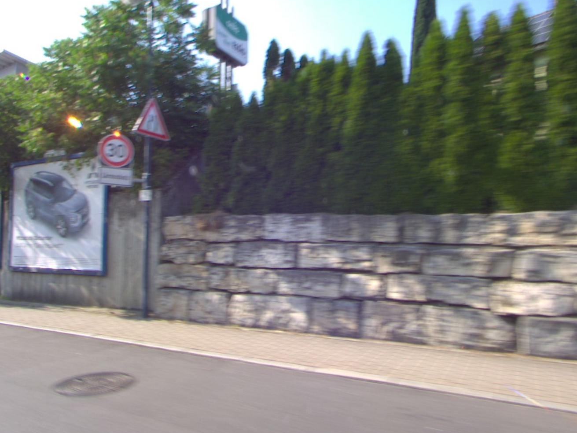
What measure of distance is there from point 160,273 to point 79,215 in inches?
116

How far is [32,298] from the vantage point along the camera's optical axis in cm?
1092

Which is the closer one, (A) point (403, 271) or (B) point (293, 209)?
(A) point (403, 271)

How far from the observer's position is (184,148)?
1054cm

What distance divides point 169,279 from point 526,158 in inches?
261

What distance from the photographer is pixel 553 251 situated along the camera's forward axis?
5859 mm

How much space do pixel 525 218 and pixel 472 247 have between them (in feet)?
2.58

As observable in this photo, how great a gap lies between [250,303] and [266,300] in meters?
0.29

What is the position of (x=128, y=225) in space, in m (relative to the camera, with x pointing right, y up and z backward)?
(-3.49, -0.19, -9.43)

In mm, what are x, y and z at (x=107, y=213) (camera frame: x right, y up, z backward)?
(-4102, 56, -9814)

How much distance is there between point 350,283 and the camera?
6.84 meters

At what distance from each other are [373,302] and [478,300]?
1486 mm

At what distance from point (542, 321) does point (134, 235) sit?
7.68m

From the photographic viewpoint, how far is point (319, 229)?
295 inches

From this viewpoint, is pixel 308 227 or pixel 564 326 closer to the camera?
pixel 564 326

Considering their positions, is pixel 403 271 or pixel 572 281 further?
pixel 403 271

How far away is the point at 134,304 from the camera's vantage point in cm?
925

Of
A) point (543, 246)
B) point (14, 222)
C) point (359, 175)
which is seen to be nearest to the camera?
point (543, 246)

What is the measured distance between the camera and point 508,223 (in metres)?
6.16

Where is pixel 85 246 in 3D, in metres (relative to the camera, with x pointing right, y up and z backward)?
(-4.73, -0.66, -10.07)

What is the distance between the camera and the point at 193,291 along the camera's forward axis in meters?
8.23

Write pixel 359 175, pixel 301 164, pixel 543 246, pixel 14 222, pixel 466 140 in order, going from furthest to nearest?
pixel 14 222 > pixel 301 164 > pixel 359 175 > pixel 466 140 > pixel 543 246

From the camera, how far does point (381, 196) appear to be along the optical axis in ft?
23.6
